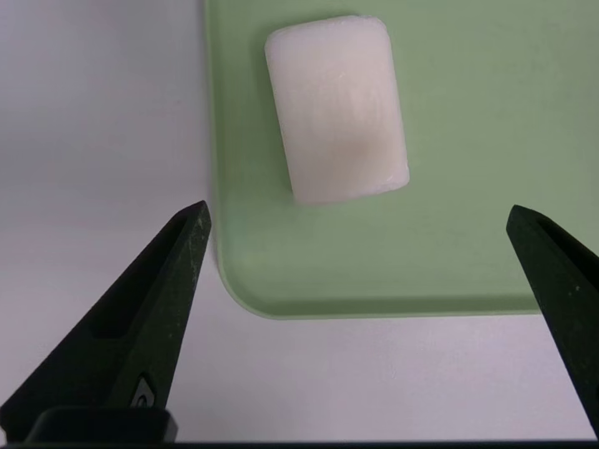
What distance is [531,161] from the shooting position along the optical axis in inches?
8.65

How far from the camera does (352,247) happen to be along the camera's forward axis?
0.232 metres

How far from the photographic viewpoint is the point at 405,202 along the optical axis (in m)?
0.226

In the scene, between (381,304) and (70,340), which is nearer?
(70,340)

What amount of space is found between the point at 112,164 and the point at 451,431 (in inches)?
10.29

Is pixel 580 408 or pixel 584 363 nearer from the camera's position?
pixel 584 363

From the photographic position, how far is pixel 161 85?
222 millimetres

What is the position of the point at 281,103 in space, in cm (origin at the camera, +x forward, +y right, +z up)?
(19.3, -0.8, 5.8)

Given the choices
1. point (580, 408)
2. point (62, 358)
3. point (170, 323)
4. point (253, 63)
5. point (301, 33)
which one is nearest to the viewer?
point (62, 358)

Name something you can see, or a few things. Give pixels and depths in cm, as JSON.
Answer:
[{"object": "white soap bar", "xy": [336, 109], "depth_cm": 19.2}]

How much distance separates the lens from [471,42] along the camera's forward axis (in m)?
0.211

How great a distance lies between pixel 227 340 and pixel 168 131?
12.5 cm

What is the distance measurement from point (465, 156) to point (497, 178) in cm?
2.3

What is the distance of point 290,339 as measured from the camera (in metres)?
0.243

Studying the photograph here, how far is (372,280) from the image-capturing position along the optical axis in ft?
0.769

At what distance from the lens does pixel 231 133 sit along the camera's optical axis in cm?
22.3

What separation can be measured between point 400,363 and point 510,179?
12.7cm

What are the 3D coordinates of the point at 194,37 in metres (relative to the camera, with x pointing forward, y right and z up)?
(0.217, -0.055, 0.099)
